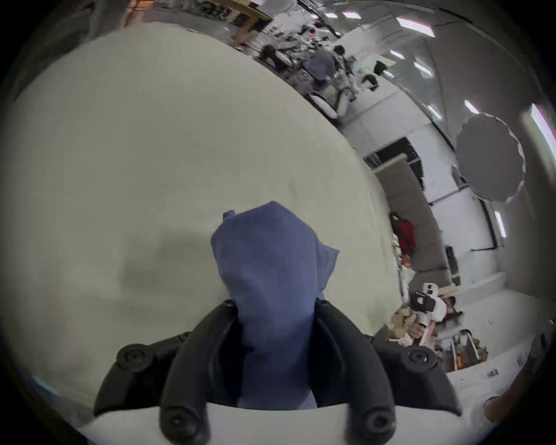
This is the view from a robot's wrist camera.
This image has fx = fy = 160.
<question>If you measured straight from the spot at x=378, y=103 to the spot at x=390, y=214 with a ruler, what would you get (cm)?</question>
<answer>The 3D distance between the spot at x=378, y=103 and the spot at x=390, y=214 comes to 289.5cm.</answer>
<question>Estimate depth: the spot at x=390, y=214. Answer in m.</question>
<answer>The range from the camera to the spot at x=390, y=214 is 1.063m.</answer>
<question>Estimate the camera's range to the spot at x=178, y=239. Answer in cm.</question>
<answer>The z-distance from the camera to the spot at x=178, y=239 is 15.0cm.</answer>
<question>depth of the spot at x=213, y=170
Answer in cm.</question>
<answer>The camera sees the spot at x=213, y=170 at a depth of 20.8cm.</answer>
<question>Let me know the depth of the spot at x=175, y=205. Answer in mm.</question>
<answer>The camera is separated from the spot at x=175, y=205 by 159mm.</answer>
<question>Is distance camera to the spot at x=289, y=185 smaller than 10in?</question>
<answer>no</answer>
